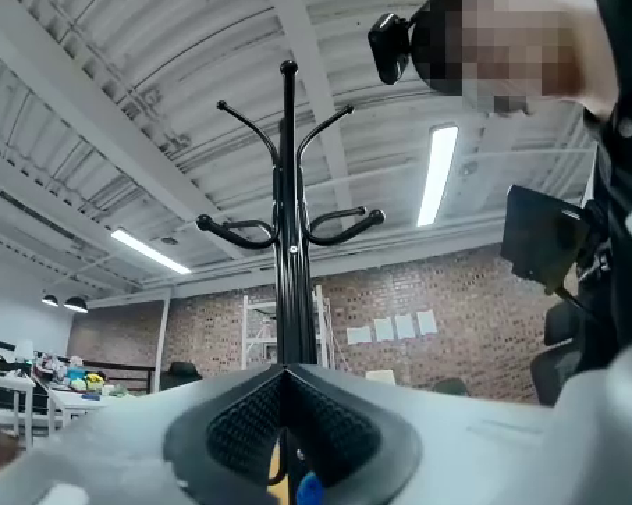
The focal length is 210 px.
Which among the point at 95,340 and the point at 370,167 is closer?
the point at 370,167

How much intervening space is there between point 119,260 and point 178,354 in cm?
207.3

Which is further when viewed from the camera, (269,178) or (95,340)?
(95,340)

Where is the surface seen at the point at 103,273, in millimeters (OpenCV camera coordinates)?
(-4455, 412, 3089)

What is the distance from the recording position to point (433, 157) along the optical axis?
140.0 cm

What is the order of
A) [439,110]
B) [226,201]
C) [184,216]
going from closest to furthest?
1. [439,110]
2. [184,216]
3. [226,201]

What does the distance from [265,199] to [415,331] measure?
250.8 centimetres

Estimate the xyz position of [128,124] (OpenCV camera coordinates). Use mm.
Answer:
(-1563, -1155, 1225)

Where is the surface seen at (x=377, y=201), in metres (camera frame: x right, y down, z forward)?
(0.813, -0.669, 2.710)

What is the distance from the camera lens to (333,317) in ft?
9.27

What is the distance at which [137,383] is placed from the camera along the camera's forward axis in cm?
256.1

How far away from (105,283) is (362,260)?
5383 millimetres

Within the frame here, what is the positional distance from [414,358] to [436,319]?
573 millimetres

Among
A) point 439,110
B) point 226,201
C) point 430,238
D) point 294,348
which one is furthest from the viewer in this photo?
point 430,238

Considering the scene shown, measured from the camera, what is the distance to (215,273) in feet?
10.93

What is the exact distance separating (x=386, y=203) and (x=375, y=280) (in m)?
1.05

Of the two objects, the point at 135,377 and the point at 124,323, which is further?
the point at 124,323

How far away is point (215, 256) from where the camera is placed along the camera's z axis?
11.055 feet

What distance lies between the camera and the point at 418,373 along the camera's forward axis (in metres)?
2.31

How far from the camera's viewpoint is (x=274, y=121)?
1.63m

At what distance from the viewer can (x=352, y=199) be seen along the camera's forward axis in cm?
265.1

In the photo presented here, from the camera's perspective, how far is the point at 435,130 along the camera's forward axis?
47.64 inches

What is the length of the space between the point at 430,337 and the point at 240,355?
2680 millimetres
